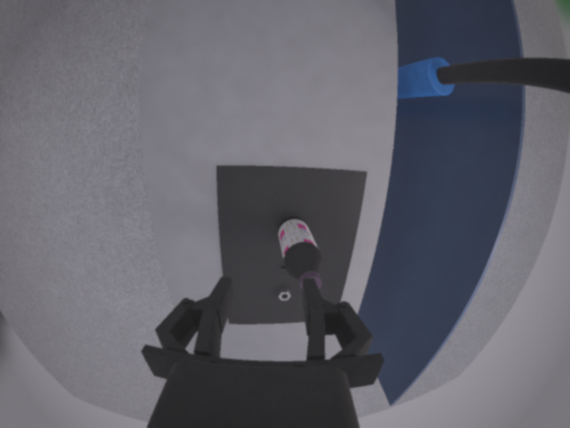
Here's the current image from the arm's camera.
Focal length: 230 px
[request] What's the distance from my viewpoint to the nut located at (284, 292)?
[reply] About 51.2 cm.
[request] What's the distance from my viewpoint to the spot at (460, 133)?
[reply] About 50.2 cm.
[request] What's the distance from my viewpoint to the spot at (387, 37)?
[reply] About 33.8 cm.
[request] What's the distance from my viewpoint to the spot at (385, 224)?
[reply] About 97.8 cm.
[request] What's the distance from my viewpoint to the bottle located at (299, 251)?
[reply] About 34.0 cm.
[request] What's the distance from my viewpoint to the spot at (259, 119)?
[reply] About 38.2 cm.
